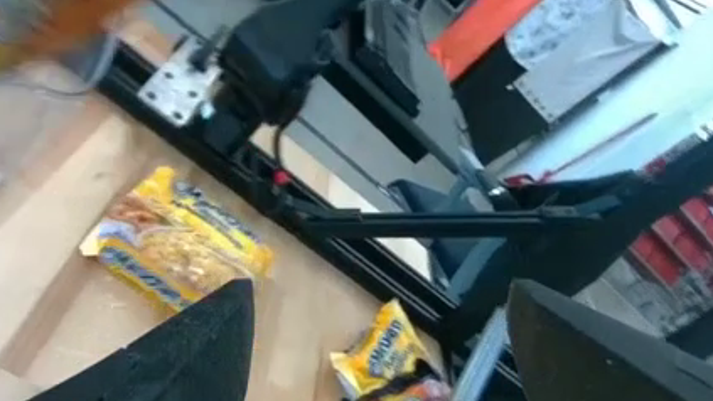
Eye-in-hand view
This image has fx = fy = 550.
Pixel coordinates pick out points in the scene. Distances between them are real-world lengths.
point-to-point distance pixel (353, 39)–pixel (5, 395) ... 774 millimetres
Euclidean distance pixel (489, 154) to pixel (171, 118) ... 4559 millimetres
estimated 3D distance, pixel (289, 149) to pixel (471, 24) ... 5102 millimetres
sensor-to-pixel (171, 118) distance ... 515 millimetres
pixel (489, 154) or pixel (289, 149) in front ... pixel (289, 149)
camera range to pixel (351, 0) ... 467 millimetres
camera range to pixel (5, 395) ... 283 millimetres
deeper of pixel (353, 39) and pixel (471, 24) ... pixel (471, 24)
